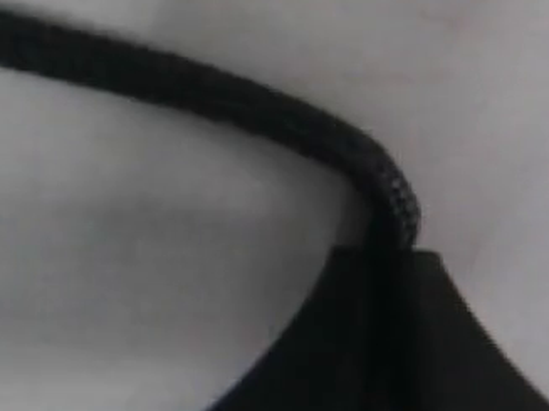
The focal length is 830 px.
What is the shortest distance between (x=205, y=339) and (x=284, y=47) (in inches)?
1.86

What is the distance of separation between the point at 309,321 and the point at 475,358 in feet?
0.063

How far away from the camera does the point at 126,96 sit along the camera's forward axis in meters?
0.103

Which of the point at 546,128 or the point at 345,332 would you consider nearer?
the point at 345,332

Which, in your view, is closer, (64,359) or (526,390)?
(526,390)

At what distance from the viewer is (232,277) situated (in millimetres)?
122

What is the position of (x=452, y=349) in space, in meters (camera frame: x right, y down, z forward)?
(0.019, 0.015, 0.089)

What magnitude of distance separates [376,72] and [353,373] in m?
0.041

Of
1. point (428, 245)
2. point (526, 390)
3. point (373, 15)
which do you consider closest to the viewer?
point (526, 390)

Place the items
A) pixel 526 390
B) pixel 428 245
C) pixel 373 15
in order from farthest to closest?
1. pixel 428 245
2. pixel 373 15
3. pixel 526 390

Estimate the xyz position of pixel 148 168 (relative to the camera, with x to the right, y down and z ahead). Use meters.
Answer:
(-0.016, -0.005, 0.111)

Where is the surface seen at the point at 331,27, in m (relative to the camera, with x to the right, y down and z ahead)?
(0.007, -0.023, 0.103)

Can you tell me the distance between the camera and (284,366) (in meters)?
0.086

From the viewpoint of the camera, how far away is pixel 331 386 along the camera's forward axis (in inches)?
3.24

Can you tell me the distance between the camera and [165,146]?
10.9 cm

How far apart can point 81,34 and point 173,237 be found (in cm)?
3.2

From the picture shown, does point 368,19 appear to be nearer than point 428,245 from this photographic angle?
Yes

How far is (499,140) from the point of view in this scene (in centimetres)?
11.6

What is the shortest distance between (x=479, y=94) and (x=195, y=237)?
0.144ft

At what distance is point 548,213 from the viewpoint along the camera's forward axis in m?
0.125

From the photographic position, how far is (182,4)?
99 millimetres

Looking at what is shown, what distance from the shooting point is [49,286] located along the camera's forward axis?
11.8 cm
